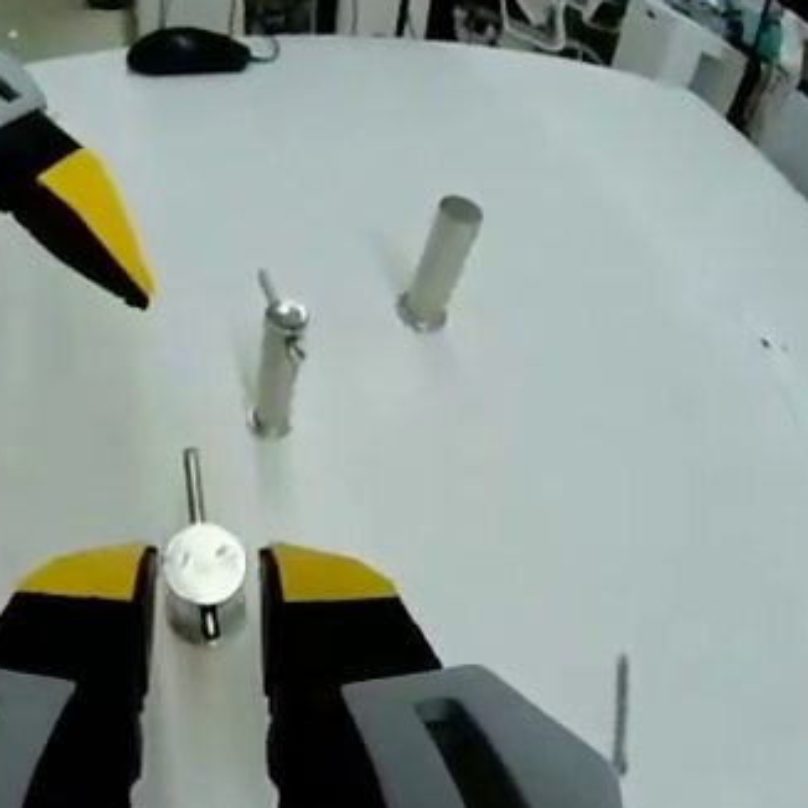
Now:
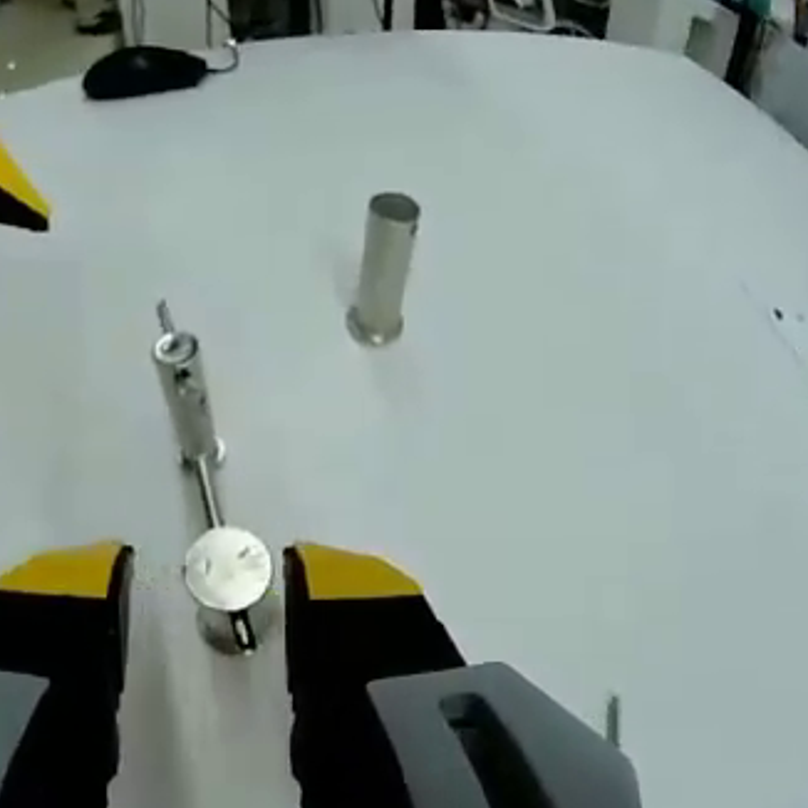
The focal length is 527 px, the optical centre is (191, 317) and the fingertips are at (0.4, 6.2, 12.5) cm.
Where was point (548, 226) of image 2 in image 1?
[571, 241]
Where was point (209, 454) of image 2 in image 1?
[281, 418]
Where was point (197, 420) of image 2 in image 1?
[280, 383]
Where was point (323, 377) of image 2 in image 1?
[379, 359]
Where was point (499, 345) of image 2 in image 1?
[528, 344]
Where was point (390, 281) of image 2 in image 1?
[442, 276]
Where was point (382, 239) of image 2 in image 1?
[444, 238]
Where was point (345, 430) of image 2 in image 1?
[398, 407]
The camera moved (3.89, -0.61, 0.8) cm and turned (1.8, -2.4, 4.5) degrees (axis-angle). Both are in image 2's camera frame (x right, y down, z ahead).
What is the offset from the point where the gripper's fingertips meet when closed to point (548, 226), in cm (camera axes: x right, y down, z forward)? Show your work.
Same point in image 1: (571, 241)
Lens distortion: too large to triangulate
Depth by eye ≈ 25.5 cm
Right of the camera ≈ 21.1 cm
Down from the camera ≈ -5.3 cm
Offset = (right, down, depth) − fingertips = (21.1, -5.3, 25.5) − (0.4, 6.2, 12.5) = (20.7, -11.5, 13.0) cm
Between the fingers? no
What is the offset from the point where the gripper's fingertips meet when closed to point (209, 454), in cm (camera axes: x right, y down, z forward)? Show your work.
Same point in image 1: (281, 418)
Lens distortion: small
Without the rotation = (281, 418) rotated by (-1.8, 2.4, -4.5) degrees = (313, 428)
Disparity in x = 313 − 209 = 104 px
Pixels from centre = 313 − 191 = 122 px
Depth = (focal length × move right − pixels from centre × move ahead) / disparity = (527 × 3.89 − 122 × 0.8) / 104 = (2050.03 − 97.6) / 104 = 1952.43 / 104 = 18.8 cm
Right of the camera = (x − centre x) × depth / focal length = (209 − 191) × 18.8 / 527 = 0.6 cm
Down from the camera = (y − centre y) × depth / focal length = (454 − 317) × 18.8 / 527 = 4.9 cm
Offset = (right, down, depth) − fingertips = (0.6, 4.9, 18.8) − (0.4, 6.2, 12.5) = (0.2, -1.3, 6.3) cm
Between the fingers? no
